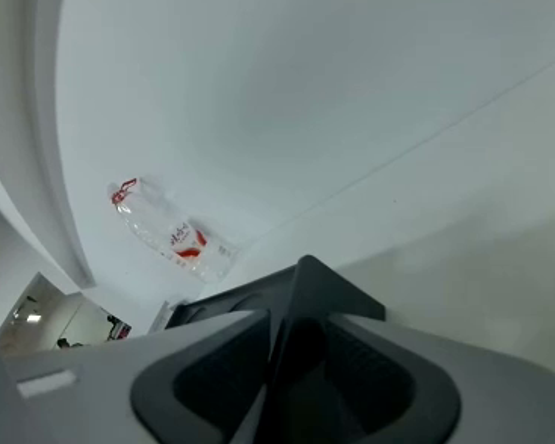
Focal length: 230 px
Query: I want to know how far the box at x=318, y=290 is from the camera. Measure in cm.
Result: 12.6 cm.
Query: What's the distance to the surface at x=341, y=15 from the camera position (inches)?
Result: 6.3 in.
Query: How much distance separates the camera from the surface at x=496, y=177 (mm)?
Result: 129 mm.
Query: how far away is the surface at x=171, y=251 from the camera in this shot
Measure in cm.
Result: 43.6 cm.
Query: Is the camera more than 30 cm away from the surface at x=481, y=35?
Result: No.
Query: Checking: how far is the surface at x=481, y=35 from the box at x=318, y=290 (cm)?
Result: 26.4 cm.
